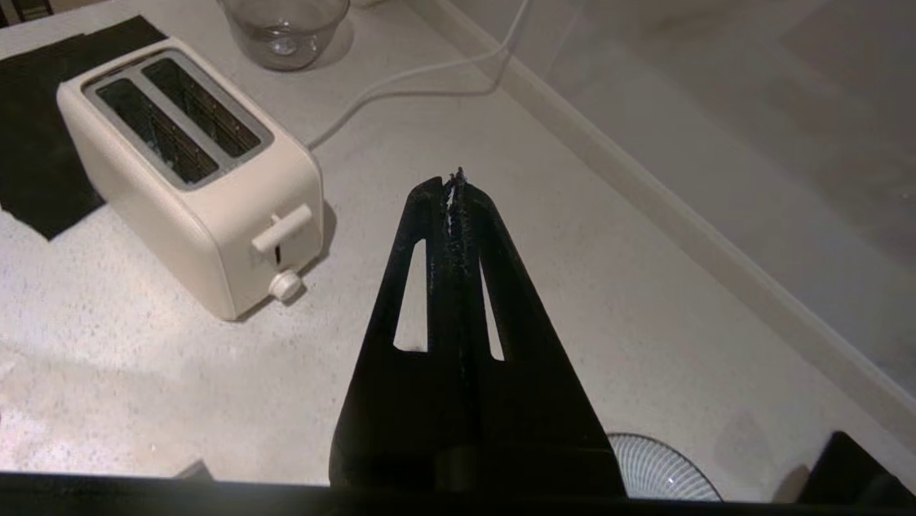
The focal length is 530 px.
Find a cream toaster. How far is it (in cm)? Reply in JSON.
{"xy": [203, 174], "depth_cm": 40.9}
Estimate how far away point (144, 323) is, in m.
0.50
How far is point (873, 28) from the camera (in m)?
0.45
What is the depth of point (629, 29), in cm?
60.6
